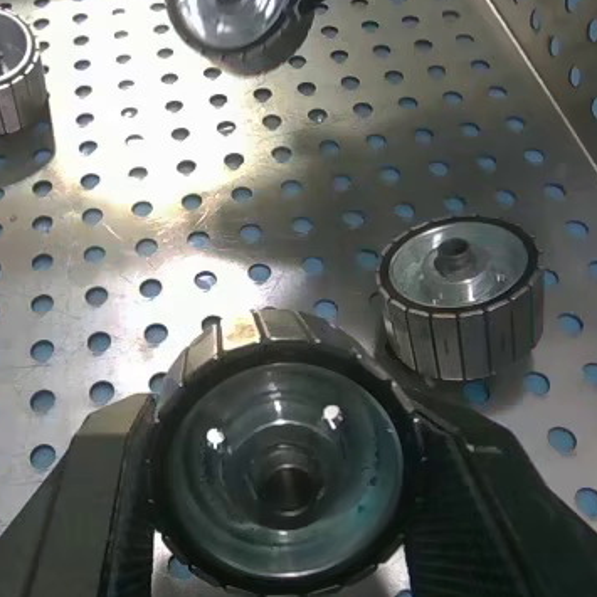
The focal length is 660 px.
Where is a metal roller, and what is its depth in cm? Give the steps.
Location: (459, 276)
Opposite edges: (380, 299), (542, 299)
Size in the image = 542 − 380 = 162 px
Actual size ≈ 3.3 cm
Depth = focal length × actual size ÷ size in the image = 660 × 3.3 ÷ 162 = 13.4 cm
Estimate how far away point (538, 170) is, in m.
0.186
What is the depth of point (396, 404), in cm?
9.1
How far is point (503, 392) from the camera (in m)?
0.150
